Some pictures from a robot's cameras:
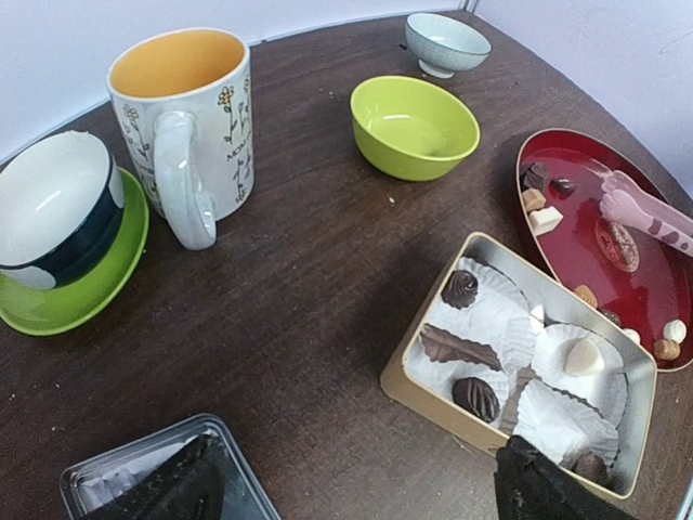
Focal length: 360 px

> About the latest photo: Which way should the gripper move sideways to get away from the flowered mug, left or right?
right
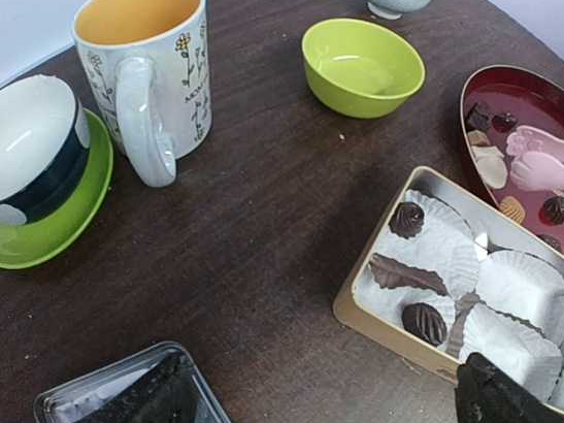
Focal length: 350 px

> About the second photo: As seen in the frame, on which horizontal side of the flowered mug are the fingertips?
right
